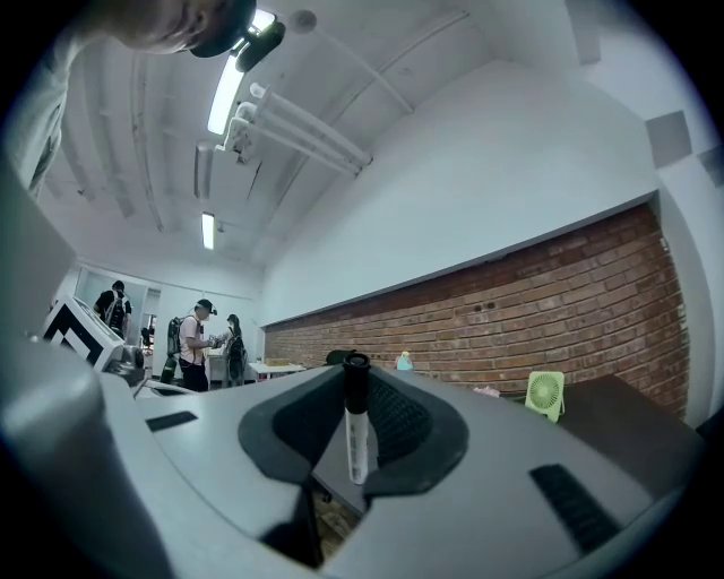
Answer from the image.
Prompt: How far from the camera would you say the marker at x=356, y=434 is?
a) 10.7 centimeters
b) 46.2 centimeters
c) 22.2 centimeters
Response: a) 10.7 centimeters

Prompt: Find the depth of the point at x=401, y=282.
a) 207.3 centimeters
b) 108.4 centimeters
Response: b) 108.4 centimeters

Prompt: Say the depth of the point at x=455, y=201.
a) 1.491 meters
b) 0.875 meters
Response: b) 0.875 meters

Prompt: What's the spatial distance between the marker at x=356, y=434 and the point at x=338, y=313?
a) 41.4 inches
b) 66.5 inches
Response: b) 66.5 inches

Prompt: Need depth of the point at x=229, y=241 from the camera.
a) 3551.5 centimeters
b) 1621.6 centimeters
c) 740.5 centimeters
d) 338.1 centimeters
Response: d) 338.1 centimeters

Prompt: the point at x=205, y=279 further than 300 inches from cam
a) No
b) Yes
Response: a) No

